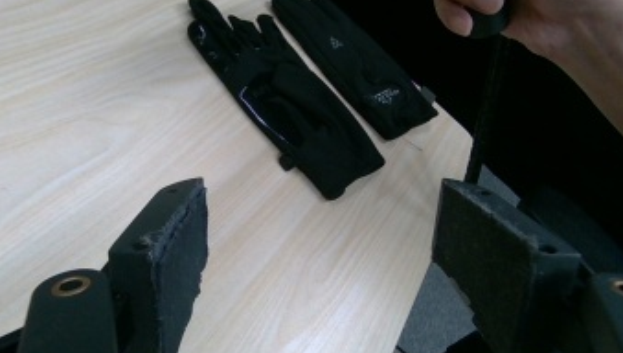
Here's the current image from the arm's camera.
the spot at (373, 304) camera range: 28.5 cm
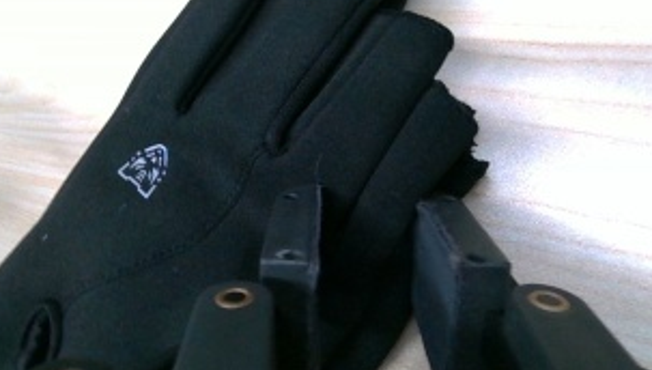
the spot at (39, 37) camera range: 20.9 cm
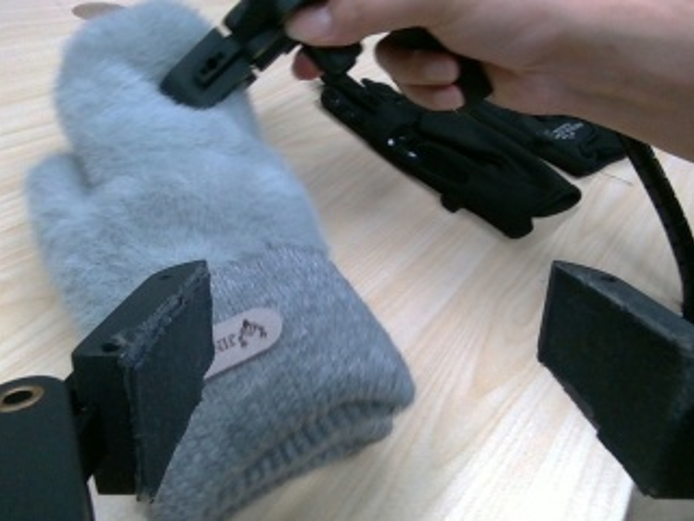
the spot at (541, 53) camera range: 19.8 cm
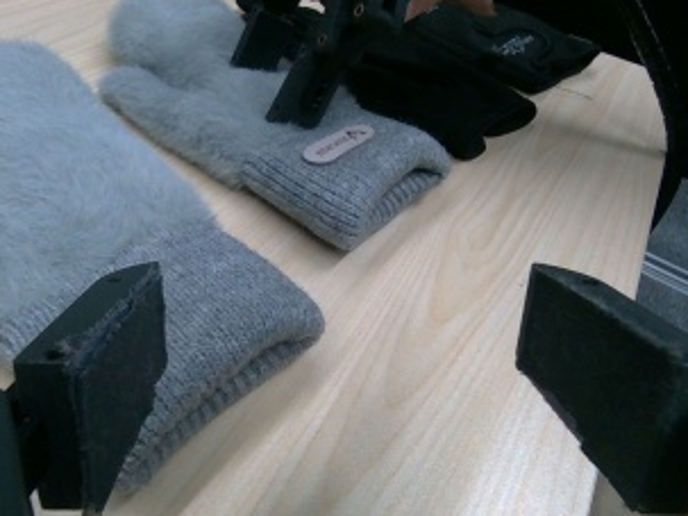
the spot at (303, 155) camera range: 20.9 cm
